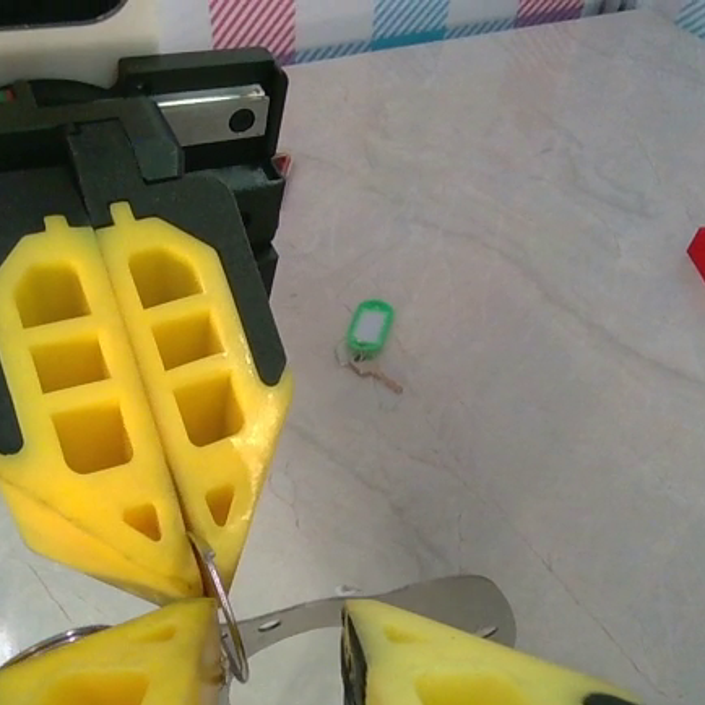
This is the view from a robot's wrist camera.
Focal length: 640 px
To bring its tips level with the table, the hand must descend 7.1 inches.
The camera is 10.7 inches above the table.
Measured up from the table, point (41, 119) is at 8.6 inches.
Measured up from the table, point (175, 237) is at 8.1 inches.
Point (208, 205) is 8.2 inches above the table.
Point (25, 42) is 8.9 inches above the table.
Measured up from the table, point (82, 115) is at 8.6 inches.
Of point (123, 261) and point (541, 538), point (123, 261) is higher.
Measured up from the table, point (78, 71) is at 8.6 inches.
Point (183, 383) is 7.8 inches above the table.
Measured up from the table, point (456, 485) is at 0.0 inches.
